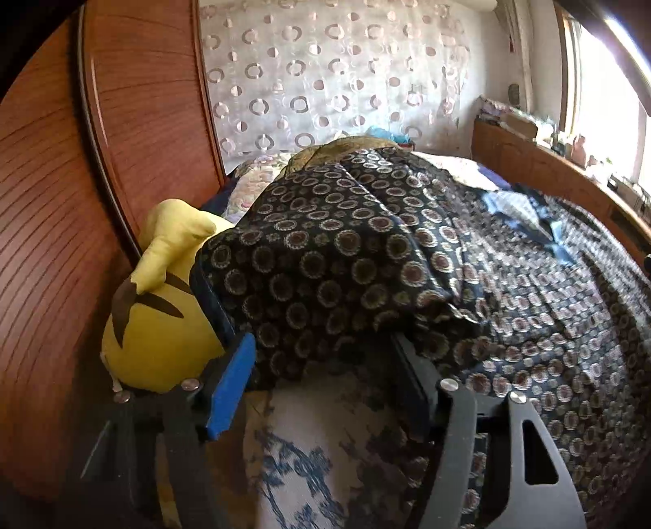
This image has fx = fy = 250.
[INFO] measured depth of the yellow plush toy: 277mm.
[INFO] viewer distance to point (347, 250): 133mm.
